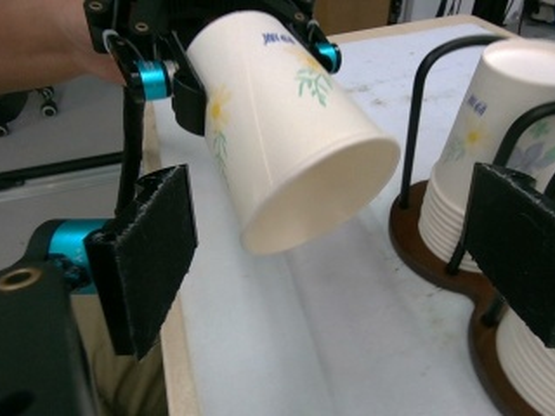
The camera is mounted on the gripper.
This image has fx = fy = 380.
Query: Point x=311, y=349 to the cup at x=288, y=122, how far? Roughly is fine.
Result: approx 15 centimeters
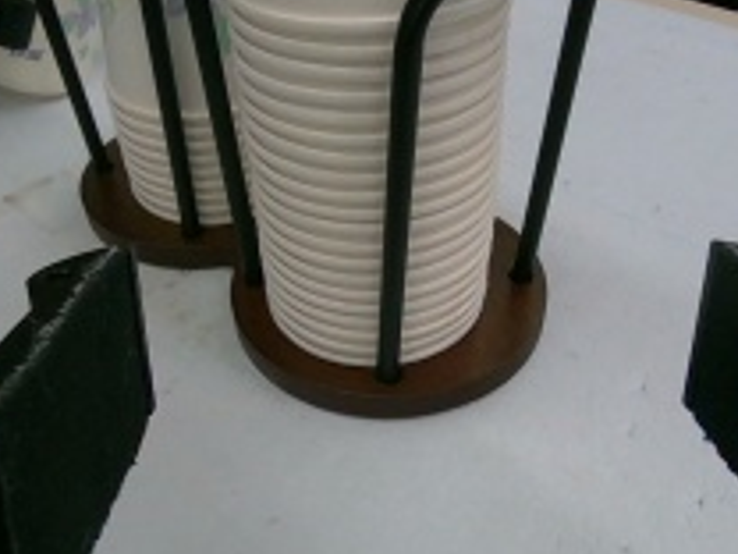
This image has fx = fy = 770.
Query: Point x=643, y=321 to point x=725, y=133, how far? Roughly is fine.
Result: approx 14 centimeters
